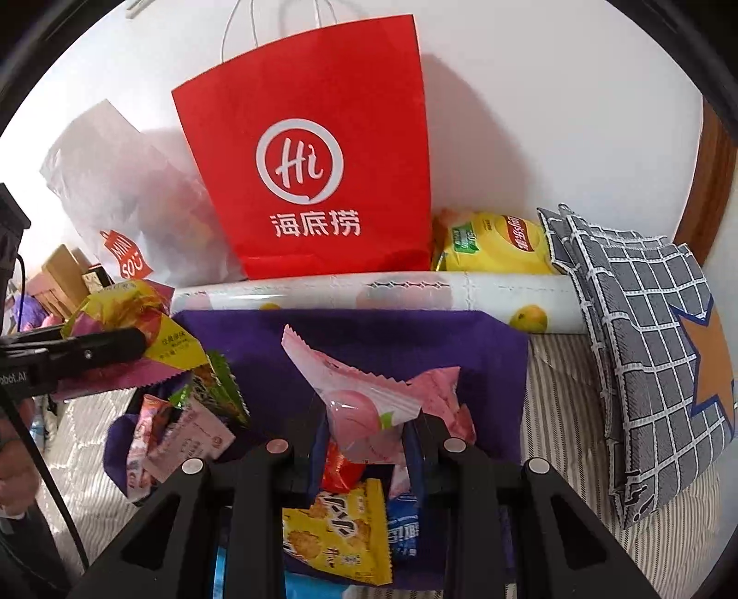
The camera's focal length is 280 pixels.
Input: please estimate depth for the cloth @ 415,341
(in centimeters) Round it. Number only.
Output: 24
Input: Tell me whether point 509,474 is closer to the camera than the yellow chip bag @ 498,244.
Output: yes
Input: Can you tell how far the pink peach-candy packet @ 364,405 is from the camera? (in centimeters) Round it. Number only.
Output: 10
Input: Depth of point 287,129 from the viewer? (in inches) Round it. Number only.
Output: 8
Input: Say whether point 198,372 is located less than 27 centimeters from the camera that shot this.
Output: yes
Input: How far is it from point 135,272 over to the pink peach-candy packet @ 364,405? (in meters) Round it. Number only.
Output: 0.39
